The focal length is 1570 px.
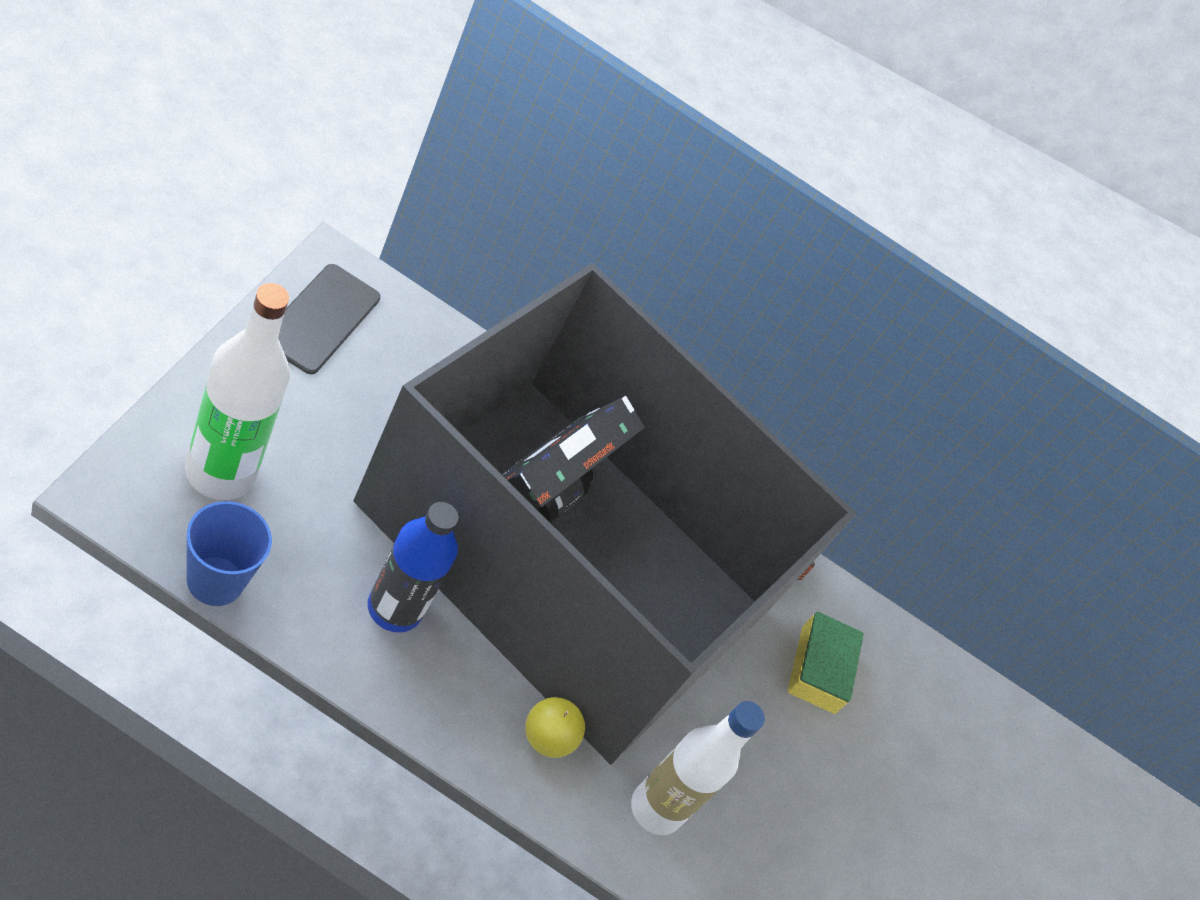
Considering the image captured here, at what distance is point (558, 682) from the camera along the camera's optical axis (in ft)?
5.354

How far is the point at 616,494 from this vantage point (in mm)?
1845

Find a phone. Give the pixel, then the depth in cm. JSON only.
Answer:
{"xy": [324, 317], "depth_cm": 183.2}

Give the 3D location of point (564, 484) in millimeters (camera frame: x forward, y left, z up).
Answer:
(1655, 37, -36)

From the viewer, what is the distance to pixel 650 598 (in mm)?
1779

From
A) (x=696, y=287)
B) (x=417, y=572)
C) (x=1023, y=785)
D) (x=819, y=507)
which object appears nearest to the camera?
(x=417, y=572)

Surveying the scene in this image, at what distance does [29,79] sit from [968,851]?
236.5cm

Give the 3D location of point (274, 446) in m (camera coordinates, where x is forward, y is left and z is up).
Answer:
(1.720, 0.357, 0.004)

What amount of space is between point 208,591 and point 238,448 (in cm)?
14.6

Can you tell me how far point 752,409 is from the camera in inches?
87.58

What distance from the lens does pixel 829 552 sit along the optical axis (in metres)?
2.344

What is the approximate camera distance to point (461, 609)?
168.3cm

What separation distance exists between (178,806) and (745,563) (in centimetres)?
71.6

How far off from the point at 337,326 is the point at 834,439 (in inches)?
29.16

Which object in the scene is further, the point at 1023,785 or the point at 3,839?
the point at 1023,785

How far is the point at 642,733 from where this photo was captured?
65.44 inches

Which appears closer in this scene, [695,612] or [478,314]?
[695,612]

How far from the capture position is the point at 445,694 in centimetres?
162.5
